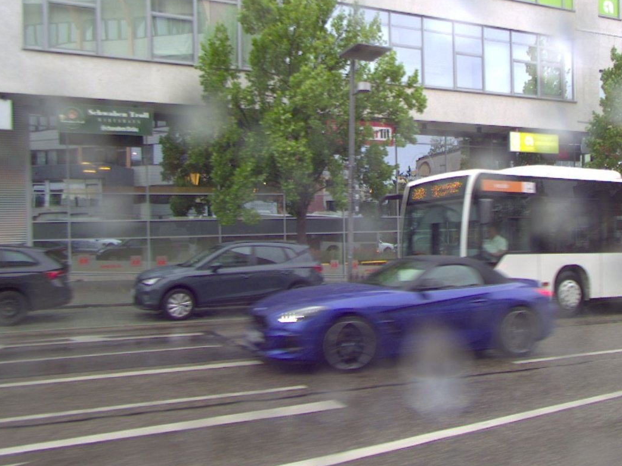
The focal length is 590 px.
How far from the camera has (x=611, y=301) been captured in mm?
13525

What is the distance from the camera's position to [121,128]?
2039 cm

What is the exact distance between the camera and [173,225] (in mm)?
22567

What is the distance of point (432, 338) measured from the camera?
7.11 meters

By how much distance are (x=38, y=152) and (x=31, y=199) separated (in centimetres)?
160

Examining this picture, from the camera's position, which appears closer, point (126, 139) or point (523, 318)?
point (523, 318)

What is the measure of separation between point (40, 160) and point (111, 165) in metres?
2.82

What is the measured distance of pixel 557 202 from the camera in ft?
41.1

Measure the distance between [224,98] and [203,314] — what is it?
7674 mm

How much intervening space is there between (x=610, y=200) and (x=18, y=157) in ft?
60.8

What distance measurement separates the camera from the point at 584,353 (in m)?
7.48

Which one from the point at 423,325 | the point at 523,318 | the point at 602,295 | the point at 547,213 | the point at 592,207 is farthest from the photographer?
the point at 592,207

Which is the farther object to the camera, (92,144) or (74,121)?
(92,144)

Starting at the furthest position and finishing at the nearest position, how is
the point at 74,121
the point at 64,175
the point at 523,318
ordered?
the point at 64,175 → the point at 74,121 → the point at 523,318

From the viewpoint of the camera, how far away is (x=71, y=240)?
2149 centimetres

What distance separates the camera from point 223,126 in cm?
1778

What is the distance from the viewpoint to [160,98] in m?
20.7

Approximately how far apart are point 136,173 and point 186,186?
5122 millimetres

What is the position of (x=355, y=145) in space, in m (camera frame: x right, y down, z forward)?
(1.47, -2.73, 18.97)

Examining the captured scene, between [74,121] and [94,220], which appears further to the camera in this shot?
[94,220]

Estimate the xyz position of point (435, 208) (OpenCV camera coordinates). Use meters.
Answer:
(2.69, -0.50, 12.45)

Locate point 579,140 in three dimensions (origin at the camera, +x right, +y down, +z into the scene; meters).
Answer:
(13.35, -4.40, 28.41)

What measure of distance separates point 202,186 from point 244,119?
15.0ft
